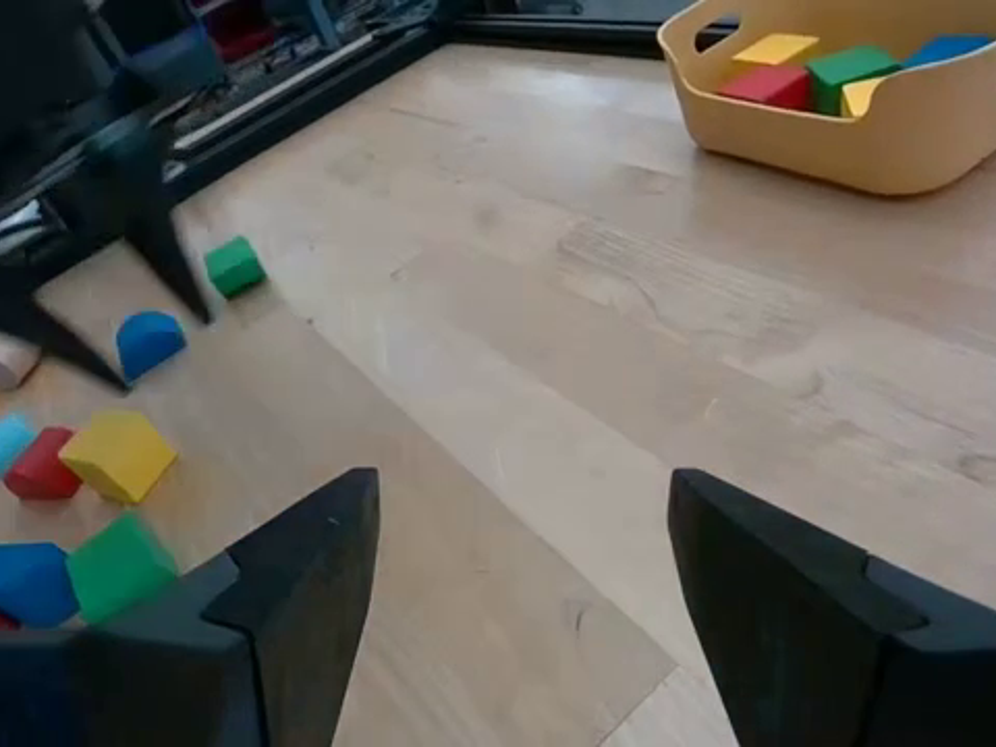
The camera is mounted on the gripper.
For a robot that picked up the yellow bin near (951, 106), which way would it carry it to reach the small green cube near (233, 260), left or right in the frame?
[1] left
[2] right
1
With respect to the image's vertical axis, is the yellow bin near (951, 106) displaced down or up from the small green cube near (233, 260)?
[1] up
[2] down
1
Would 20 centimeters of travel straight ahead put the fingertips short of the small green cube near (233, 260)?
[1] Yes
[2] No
1
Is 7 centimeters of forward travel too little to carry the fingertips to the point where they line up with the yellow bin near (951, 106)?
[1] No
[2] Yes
2
